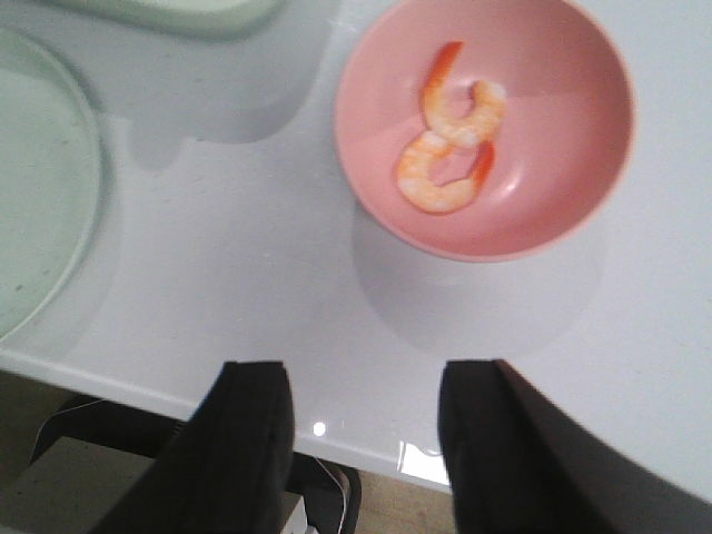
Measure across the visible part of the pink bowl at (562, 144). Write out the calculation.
True size ≈ 13.3 cm
Edge pixels: (336, 130), (631, 130)
Size in the image = 631 - 336 = 295 px
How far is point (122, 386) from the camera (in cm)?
29.2
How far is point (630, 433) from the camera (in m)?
0.286
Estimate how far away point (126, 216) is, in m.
0.305
